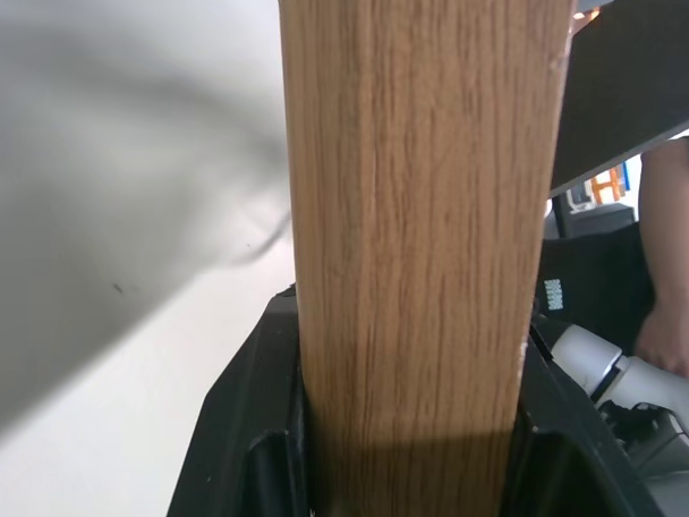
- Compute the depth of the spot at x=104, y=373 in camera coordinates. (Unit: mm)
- around 177 mm
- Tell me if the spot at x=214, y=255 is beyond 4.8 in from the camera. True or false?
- true
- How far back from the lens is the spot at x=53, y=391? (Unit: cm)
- around 15.6 cm
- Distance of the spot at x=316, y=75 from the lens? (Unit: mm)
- around 57 mm
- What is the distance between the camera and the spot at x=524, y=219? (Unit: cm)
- around 5.8 cm
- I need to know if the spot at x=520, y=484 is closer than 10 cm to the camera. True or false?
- true
